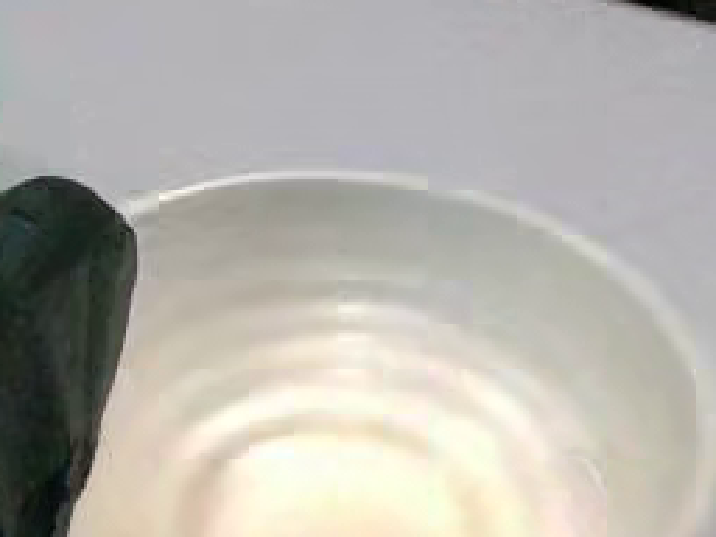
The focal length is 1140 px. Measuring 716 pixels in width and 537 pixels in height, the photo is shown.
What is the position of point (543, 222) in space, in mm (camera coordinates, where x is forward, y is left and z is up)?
(298, -49, 12)

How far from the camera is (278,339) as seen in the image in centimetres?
31.0

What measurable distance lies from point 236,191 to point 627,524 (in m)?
0.127

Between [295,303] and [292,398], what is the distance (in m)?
0.025

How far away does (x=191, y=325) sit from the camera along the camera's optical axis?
301mm

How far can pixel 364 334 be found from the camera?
0.313 meters

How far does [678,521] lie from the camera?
229 millimetres

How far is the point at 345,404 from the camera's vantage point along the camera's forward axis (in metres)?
0.309

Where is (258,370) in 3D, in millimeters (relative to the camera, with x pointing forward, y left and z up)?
(308, 26, -26)

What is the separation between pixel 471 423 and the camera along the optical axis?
0.301m

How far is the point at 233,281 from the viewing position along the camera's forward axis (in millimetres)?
306

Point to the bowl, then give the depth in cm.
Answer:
(370, 454), 30.3 cm

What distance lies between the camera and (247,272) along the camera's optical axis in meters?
0.307

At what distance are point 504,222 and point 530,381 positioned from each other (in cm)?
4.2
